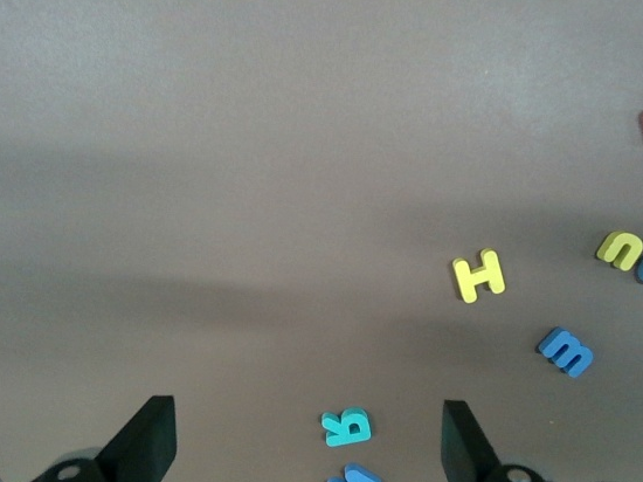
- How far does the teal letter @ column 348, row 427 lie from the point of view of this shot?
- Roughly 340 millimetres
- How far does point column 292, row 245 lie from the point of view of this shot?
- Roughly 307 millimetres
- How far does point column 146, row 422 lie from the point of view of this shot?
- Roughly 132 millimetres
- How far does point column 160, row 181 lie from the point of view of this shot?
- Roughly 297 millimetres
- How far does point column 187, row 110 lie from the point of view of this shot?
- Roughly 286 millimetres
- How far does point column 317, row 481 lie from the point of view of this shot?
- Roughly 354 millimetres
